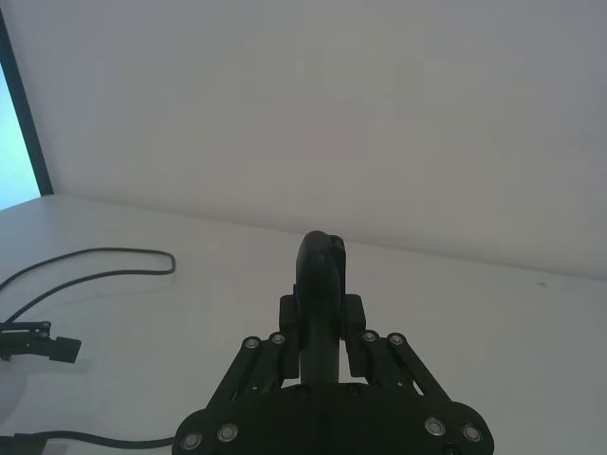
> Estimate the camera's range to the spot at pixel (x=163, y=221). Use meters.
around 0.594m
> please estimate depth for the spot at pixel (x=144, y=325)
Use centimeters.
around 38.9cm
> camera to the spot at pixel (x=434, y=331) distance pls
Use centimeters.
around 39.9cm
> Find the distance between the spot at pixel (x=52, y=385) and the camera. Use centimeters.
around 32.2cm
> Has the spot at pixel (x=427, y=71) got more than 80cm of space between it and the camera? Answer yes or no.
no
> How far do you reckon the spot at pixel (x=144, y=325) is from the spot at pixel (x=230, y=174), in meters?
around 0.289m
